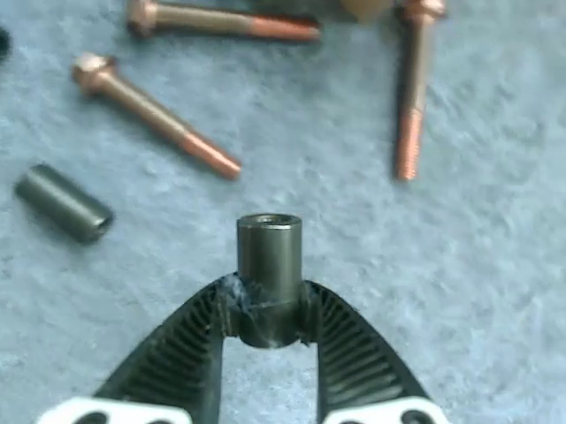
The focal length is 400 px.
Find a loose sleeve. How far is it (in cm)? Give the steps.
Location: (65, 203)
Endpoints: (52, 219), (76, 185)
Size in pixels = √((76 - 52)² + (219 - 185)²) = 42 px
Actual size ≈ 1.6 cm
Depth = focal length × actual size / size in pixels = 400 × 1.6 / 42 = 15.2 cm
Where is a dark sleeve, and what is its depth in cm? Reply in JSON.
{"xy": [270, 250], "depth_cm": 9.7}
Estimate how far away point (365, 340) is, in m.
0.096
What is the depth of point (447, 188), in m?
0.178
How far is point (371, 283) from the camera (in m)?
0.182
